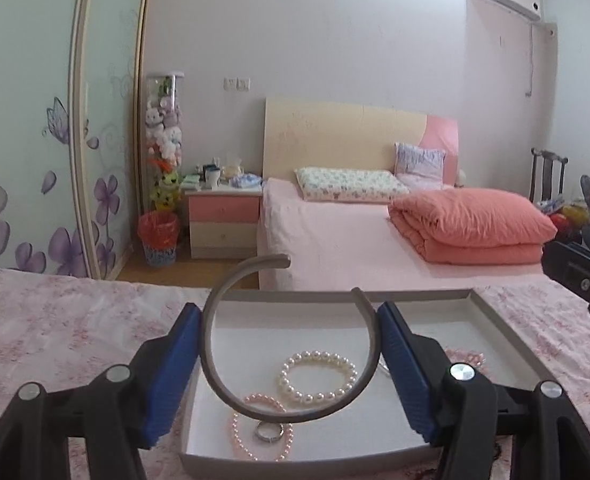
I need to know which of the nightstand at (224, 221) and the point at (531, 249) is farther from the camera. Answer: The nightstand at (224, 221).
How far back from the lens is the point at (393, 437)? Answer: 0.22 m.
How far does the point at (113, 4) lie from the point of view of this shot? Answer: 1.23 m.
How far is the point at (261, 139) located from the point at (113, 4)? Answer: 1.34 m.
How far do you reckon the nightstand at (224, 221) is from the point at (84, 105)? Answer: 1.07 m.
